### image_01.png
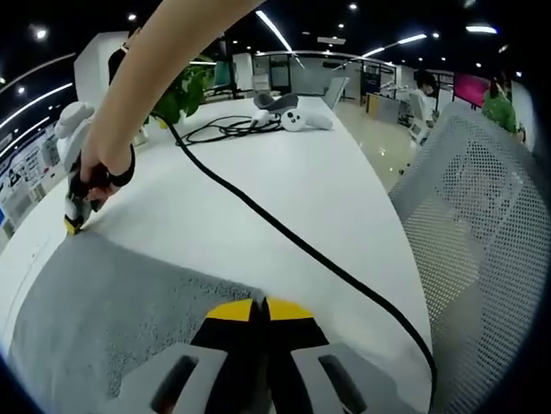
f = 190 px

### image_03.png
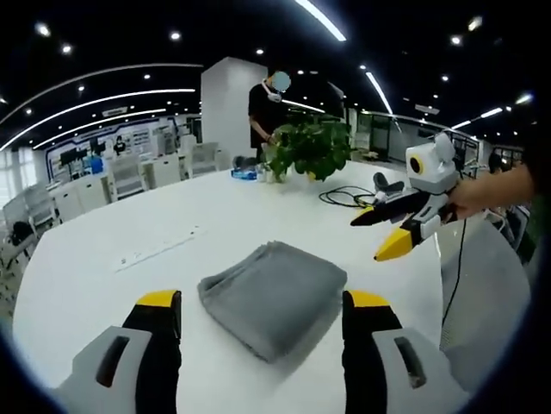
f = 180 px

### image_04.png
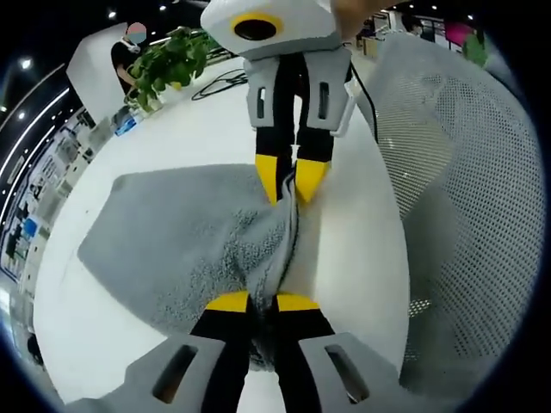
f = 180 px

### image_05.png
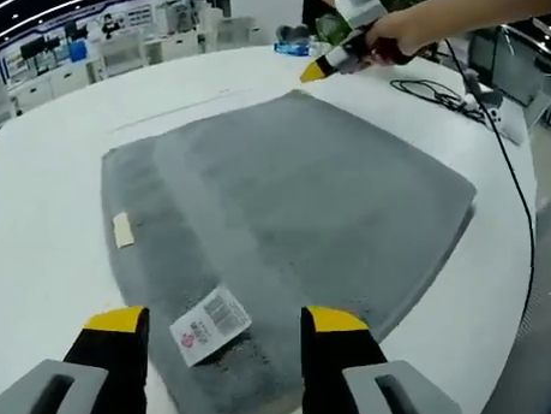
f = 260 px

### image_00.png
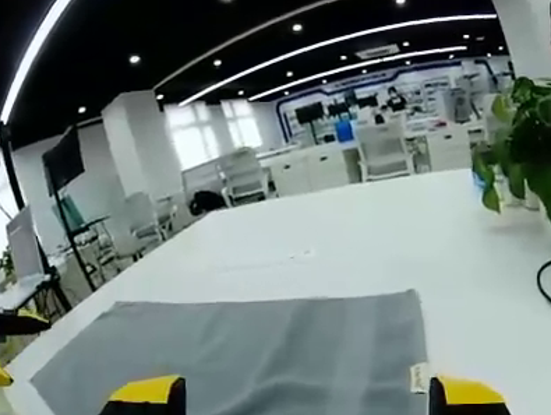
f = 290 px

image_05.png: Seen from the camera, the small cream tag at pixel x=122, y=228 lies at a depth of 20 cm.
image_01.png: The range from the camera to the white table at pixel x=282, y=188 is 24 cm.
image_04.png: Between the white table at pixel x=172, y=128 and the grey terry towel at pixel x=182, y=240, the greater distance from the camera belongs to the white table.
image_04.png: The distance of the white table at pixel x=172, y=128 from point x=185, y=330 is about 43 cm.
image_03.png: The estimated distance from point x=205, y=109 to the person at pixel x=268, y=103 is 272 cm.
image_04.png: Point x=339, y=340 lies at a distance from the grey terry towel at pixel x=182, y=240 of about 14 cm.
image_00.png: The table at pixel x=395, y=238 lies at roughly 56 cm from the camera.
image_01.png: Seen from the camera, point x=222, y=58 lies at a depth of 133 cm.
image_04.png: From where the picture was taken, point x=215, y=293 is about 12 cm away.
